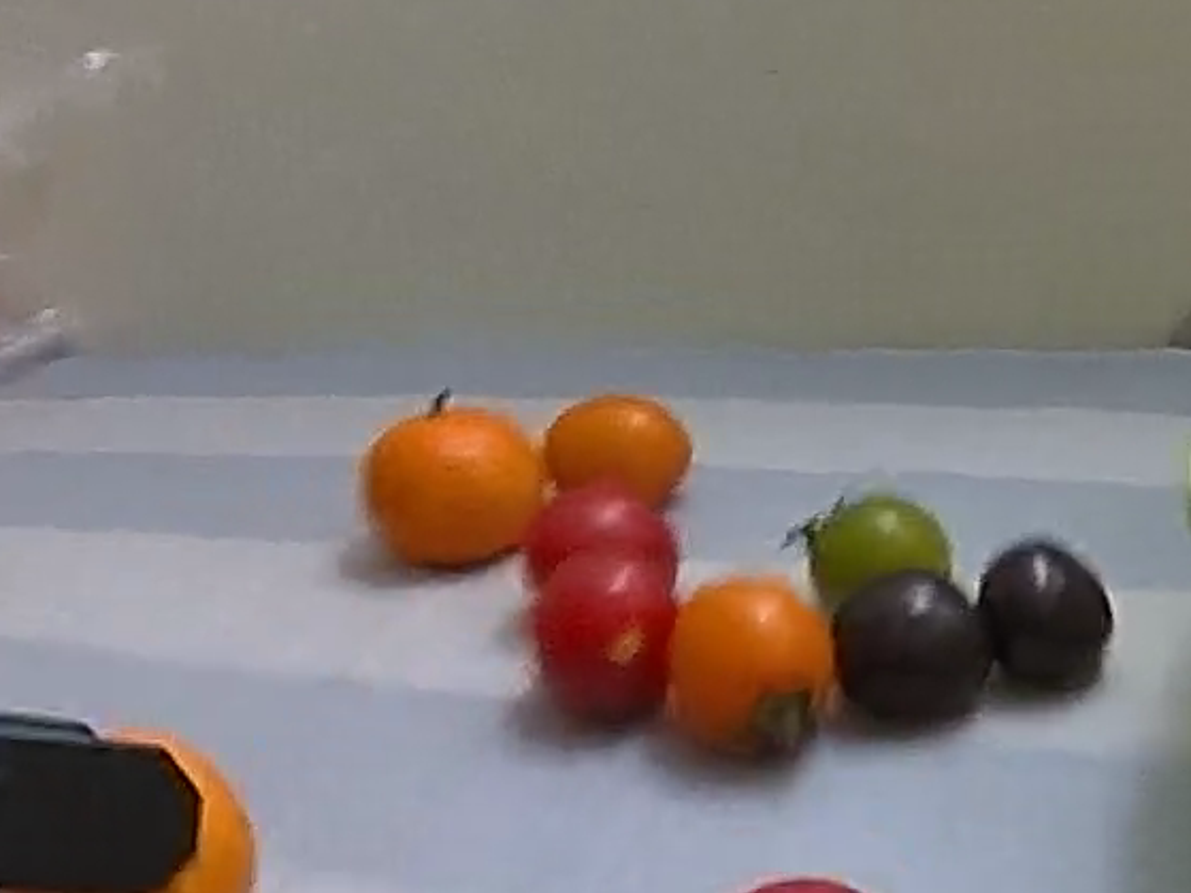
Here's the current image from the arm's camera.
Using column numbers that increase to the right, is the column of the small round red tomato at (x=610, y=610) the smaller number compared with the dark fruit at (x=1047, y=610)?
(A) yes (B) no
A
Sweeping the dark fruit at (x=1047, y=610) farther from the small round red tomato at (x=610, y=610): fingers go on which side of the dark fruit at (x=1047, y=610), right or left, in the camera view?
(A) right (B) left
B
